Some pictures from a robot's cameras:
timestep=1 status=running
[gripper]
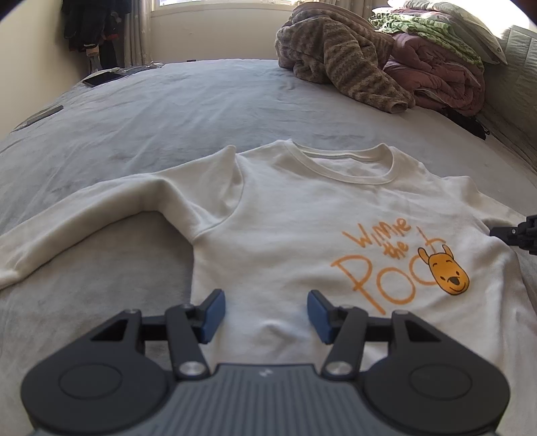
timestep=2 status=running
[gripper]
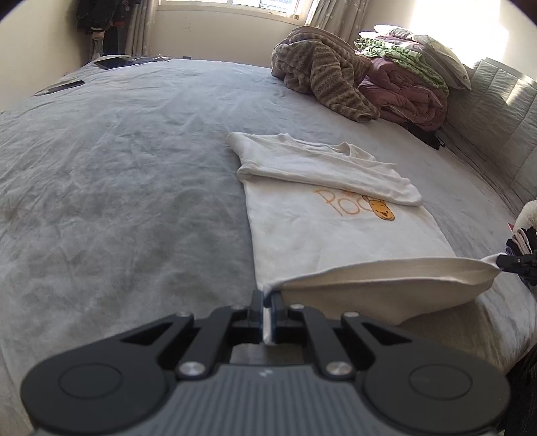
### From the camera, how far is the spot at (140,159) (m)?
0.332

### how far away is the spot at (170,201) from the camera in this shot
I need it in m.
0.280

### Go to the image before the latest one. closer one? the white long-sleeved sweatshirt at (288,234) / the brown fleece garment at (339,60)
white long-sleeved sweatshirt

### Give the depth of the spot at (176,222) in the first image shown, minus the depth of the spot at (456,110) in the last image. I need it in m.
-0.732

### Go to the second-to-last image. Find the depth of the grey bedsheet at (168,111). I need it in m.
0.428

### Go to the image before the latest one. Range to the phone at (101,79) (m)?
0.872

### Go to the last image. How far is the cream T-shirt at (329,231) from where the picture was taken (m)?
0.305

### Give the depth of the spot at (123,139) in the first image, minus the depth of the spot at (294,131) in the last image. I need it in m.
-0.201

